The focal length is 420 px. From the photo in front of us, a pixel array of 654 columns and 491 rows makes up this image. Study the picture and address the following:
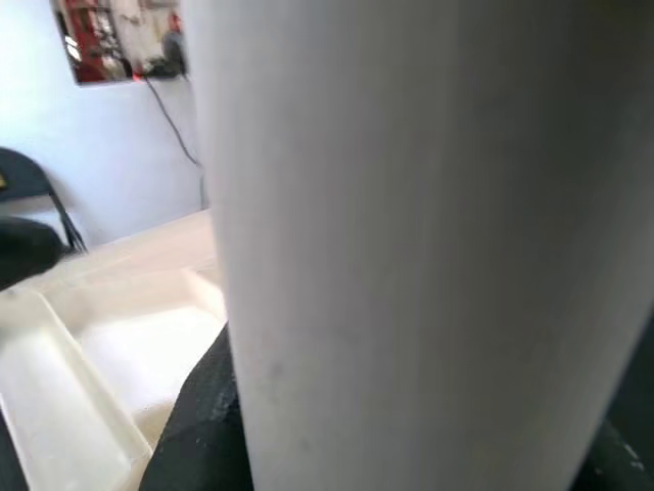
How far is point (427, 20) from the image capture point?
3.9 cm

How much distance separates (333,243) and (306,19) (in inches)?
0.96

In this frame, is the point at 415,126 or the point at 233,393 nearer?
the point at 415,126

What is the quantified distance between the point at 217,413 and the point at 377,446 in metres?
0.03

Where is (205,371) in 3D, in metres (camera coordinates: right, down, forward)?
(-0.020, 0.021, 0.069)

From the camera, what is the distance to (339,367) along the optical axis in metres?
0.06

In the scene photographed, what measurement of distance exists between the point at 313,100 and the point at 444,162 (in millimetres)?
15

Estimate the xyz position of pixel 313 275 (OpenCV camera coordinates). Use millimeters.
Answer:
(-2, 4, 52)

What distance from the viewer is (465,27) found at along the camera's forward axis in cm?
3.9

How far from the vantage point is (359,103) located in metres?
0.04

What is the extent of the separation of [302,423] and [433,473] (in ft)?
0.07

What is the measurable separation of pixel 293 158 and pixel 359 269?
15 millimetres

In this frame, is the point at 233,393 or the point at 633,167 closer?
the point at 633,167

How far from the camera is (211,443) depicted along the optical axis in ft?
0.20

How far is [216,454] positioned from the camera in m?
0.06

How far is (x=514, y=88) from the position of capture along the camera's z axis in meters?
0.04

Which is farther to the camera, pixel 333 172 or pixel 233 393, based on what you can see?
pixel 233 393

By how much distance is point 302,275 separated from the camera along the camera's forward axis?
53mm

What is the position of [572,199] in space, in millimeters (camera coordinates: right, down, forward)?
(27, -5, 45)

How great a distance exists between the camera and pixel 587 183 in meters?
0.04

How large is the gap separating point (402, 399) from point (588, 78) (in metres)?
0.04
